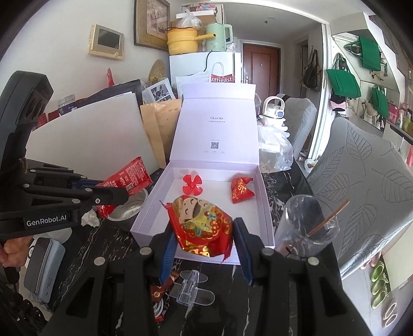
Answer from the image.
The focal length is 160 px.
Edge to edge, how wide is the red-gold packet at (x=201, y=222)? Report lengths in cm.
About 4 cm, judging by the image.
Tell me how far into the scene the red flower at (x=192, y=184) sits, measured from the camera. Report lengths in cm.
I'd estimate 36 cm.
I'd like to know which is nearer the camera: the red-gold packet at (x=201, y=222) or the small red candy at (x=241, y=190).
The red-gold packet is in front.
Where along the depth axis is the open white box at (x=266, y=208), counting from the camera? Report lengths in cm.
About 27 cm.
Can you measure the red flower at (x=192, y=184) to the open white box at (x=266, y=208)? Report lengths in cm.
Best guess: 17 cm.
